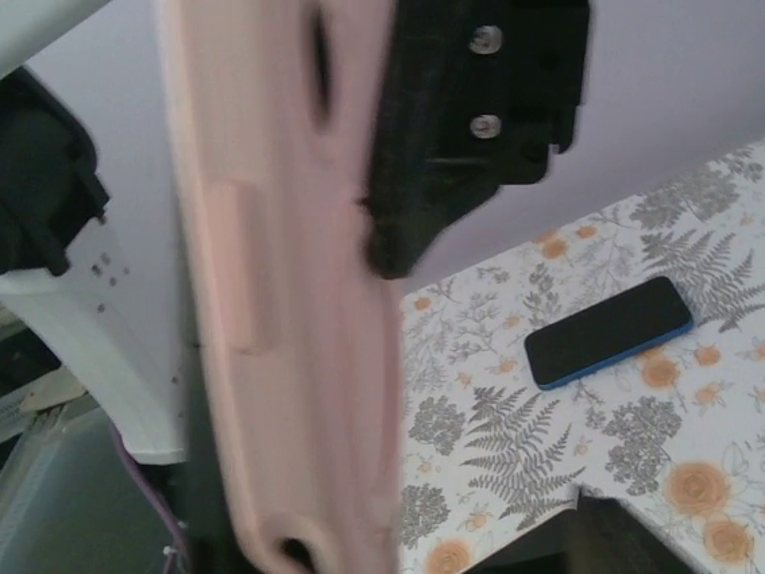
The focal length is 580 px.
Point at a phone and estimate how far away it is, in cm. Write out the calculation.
Location: (632, 323)
Endpoints: (530, 367), (682, 300)
Apparent size = √((682 − 530)² + (367 − 300)²) = 166 px
Physical size ≈ 14.6 cm
Distance = focal length × physical size ÷ apparent size = 580 × 14.6 ÷ 166 = 51.0 cm
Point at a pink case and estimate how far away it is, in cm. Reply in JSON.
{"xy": [297, 314], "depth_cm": 6.2}
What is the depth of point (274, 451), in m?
0.06
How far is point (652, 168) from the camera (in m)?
0.69
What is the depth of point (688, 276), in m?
0.53
